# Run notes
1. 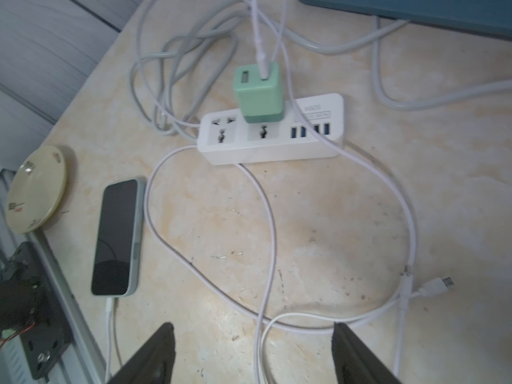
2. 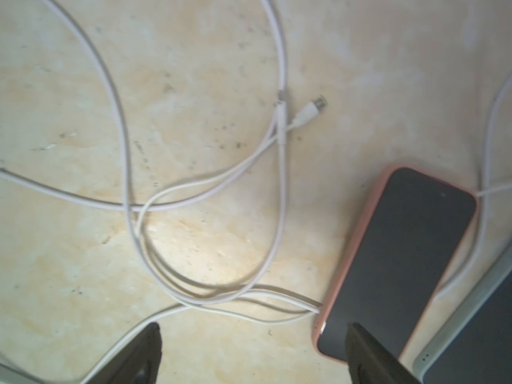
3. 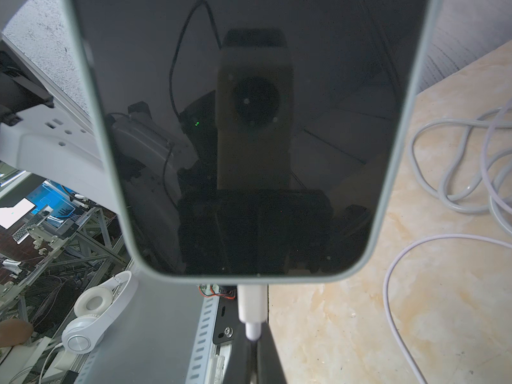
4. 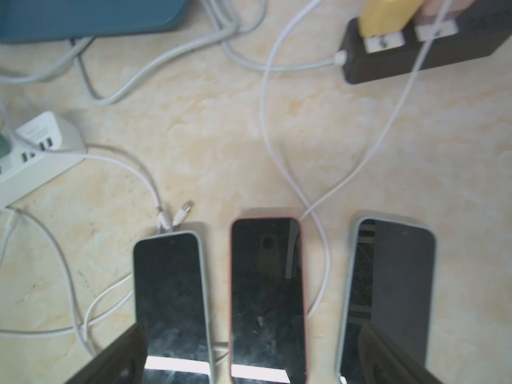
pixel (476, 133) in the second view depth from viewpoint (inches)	6
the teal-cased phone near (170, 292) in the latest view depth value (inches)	8
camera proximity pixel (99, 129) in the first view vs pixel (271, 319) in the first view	pixel (271, 319) in the first view
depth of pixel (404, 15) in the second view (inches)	6
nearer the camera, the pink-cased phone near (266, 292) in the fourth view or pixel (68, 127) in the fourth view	pink-cased phone near (266, 292) in the fourth view
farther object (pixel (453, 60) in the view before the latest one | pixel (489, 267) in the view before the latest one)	pixel (453, 60) in the view before the latest one
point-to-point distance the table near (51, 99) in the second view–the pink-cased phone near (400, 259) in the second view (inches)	11
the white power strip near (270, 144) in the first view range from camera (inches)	9
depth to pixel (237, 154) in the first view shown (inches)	10
